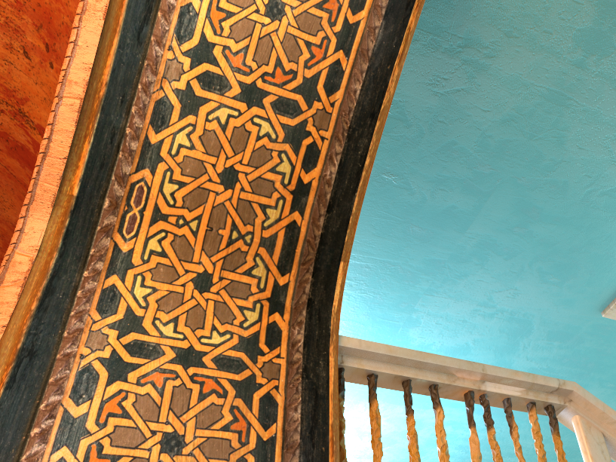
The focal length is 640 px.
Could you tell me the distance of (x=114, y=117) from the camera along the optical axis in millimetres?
2706

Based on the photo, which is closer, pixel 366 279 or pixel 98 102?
pixel 98 102

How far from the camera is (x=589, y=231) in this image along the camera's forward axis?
4.10 m

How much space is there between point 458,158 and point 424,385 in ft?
4.94

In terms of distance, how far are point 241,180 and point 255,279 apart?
16.5 inches

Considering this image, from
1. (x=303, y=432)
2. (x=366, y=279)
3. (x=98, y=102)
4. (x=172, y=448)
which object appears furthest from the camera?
(x=366, y=279)

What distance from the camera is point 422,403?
5469 millimetres

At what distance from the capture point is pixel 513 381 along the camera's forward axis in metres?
2.90

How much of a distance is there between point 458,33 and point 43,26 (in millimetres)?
2276

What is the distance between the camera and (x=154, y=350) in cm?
242

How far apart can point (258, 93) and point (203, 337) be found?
1016mm

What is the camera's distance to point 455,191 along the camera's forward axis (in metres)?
3.92

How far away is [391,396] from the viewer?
17.7ft

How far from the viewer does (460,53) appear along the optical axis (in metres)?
3.33

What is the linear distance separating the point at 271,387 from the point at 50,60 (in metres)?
2.55

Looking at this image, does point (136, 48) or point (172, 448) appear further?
point (136, 48)

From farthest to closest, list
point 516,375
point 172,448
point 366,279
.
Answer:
point 366,279 → point 516,375 → point 172,448

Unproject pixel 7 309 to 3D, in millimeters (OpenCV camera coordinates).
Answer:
(-968, 269, 2379)

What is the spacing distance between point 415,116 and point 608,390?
3484mm

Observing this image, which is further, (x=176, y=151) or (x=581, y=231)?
(x=581, y=231)

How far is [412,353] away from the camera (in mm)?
2803

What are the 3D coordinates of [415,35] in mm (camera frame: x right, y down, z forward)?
(526, -982, 3279)

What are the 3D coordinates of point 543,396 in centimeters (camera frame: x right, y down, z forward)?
(115, 81, 295)
